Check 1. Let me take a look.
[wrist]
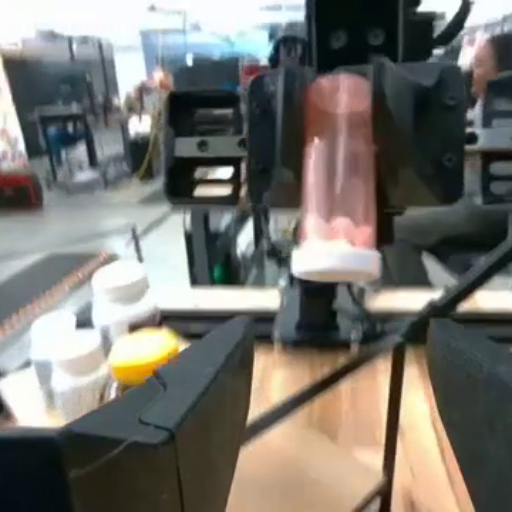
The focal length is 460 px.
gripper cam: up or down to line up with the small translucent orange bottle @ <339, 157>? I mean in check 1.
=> up
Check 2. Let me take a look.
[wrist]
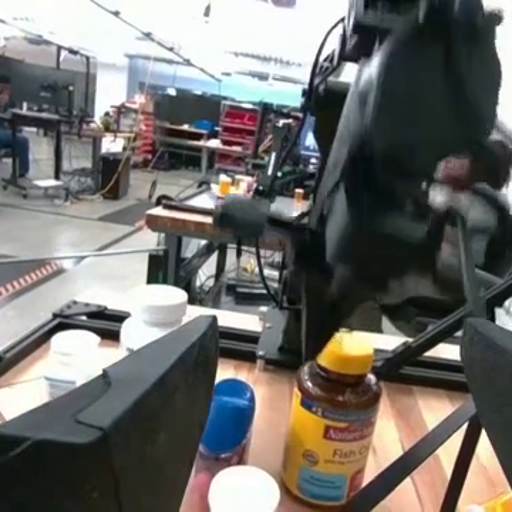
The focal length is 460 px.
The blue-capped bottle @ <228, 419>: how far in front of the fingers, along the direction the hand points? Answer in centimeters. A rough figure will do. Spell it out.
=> twenty centimetres
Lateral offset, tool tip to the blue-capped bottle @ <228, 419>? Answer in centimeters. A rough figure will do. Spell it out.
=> left: seven centimetres
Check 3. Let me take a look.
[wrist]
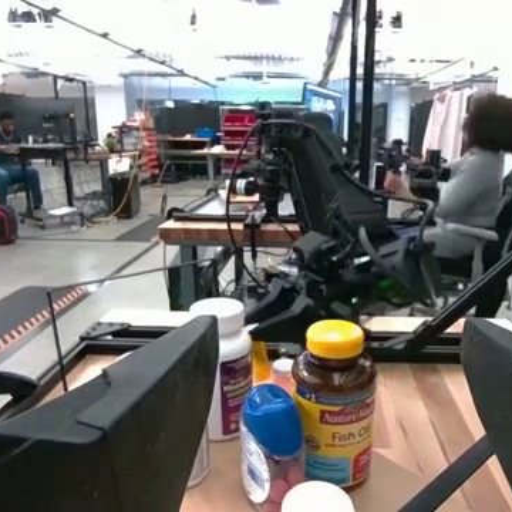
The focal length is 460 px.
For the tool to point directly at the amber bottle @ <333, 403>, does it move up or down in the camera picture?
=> down
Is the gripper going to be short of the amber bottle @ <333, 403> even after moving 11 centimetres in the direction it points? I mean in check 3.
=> yes
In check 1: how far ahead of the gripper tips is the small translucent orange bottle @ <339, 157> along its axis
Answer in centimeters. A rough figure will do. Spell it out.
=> seven centimetres
